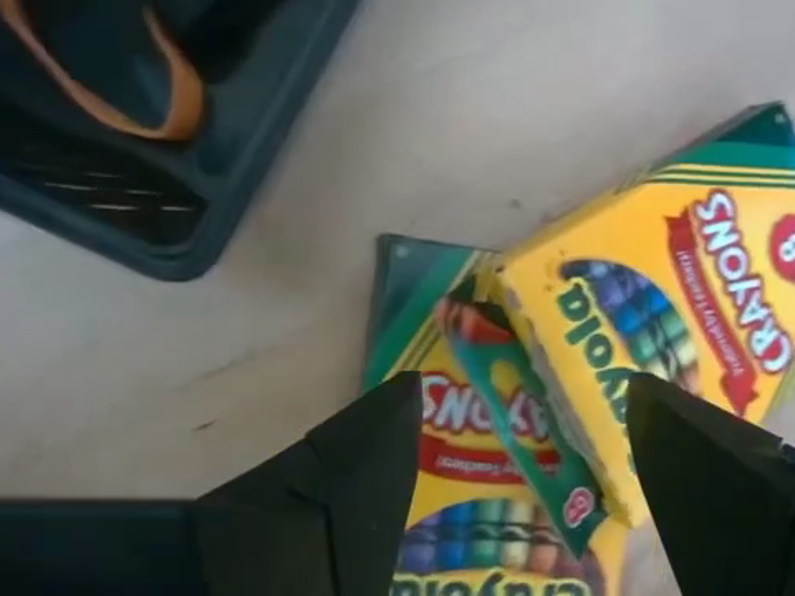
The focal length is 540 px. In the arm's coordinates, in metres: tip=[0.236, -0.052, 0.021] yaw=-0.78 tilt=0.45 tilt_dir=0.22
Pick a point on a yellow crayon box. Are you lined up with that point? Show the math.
Yellow crayon box: pixel (688, 283)
Going straight down, the gripper lands at: (499, 386)
Offset right in the image ≈ 0.046 m
Offset up in the image ≈ 0.025 m
Image right, in the arm's axes = (cos(yaw), sin(yaw)) = (cos(-0.78), sin(-0.78)) = (0.711, -0.703)
Image up, in the arm's axes = (-sin(yaw), cos(yaw)) = (0.703, 0.711)
Move = offset right * image right + offset up * image up = 0.046 * (0.711, -0.703) + 0.025 * (0.703, 0.711) = (0.050, -0.015) m
New position = tip + move = (0.236, -0.052) + (0.050, -0.015) = (0.286, -0.067) m
Length of the move = sqrt(0.050^2 + (-0.015)^2) = 0.052 m
Lined up (within 0.02 m)? 0.052 >= 0.02, so no
